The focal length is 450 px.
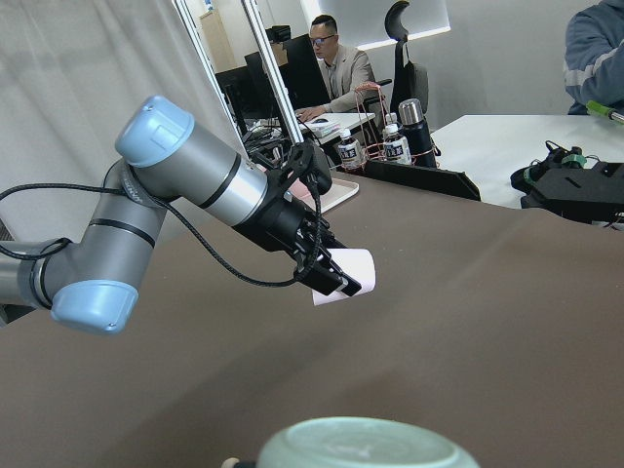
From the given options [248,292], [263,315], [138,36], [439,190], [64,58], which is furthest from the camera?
[138,36]

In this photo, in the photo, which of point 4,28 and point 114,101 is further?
point 114,101

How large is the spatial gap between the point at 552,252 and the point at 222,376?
53.7 cm

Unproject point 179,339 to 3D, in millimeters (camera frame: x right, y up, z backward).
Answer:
(-243, -196, -823)

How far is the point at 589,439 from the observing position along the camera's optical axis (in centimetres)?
42.5

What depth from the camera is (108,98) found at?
5.308 feet

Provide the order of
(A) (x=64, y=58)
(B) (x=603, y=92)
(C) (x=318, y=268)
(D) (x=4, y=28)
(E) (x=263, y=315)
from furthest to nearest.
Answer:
(A) (x=64, y=58) > (D) (x=4, y=28) > (B) (x=603, y=92) > (E) (x=263, y=315) > (C) (x=318, y=268)

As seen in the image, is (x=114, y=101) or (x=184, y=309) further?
(x=114, y=101)

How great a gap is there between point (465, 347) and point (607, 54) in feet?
3.666

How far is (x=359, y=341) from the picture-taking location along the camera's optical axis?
0.655 metres

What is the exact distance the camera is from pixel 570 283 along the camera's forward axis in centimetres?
61.3

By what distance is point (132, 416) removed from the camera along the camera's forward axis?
677mm

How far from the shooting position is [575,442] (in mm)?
426

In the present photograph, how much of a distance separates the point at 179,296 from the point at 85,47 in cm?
104.6

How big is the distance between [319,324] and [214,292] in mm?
304

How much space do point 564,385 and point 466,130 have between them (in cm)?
126.4

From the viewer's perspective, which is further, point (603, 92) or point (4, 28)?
point (4, 28)

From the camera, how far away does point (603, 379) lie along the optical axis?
0.474 meters

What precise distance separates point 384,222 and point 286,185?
496 millimetres

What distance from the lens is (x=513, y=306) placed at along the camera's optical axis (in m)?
0.612

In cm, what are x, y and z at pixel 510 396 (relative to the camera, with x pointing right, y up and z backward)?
(21.6, -18.0, -49.4)

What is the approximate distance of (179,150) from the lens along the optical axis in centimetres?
44.3

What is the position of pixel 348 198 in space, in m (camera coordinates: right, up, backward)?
(0.090, 0.087, -1.149)
